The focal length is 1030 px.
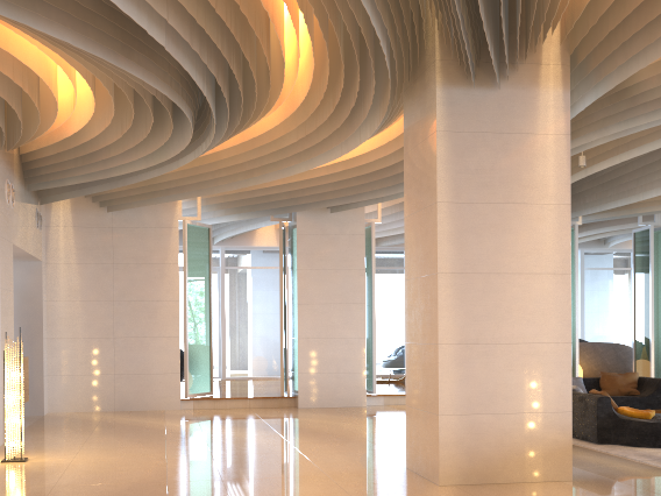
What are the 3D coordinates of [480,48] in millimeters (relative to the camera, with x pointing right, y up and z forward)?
(1321, 1750, 9275)

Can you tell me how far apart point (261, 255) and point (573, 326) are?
30.1 feet

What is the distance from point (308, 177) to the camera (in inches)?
662

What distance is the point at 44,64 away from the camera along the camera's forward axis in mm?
10727

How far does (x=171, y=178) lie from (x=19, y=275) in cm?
337

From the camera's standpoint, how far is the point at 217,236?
2454 centimetres

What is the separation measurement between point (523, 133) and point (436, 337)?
1.98 m

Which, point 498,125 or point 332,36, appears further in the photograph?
point 332,36

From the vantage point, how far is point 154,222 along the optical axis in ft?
60.7

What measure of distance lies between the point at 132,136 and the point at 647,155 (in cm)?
760

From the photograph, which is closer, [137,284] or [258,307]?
[137,284]

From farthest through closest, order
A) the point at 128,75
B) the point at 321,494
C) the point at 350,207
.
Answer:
the point at 350,207, the point at 128,75, the point at 321,494

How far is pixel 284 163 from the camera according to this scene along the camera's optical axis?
46.3ft

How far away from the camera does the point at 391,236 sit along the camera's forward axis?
25049mm

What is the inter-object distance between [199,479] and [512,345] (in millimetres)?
3162

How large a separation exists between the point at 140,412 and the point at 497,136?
1046 centimetres

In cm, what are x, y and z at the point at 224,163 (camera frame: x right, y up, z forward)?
(-153, 120, 1511)

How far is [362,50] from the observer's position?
11078 mm

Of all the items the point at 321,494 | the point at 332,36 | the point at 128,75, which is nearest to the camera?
the point at 321,494

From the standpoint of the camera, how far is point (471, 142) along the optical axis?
9236mm

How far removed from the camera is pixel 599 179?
57.6 feet

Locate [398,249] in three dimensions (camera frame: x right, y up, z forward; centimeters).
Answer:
(176, -5, 2672)
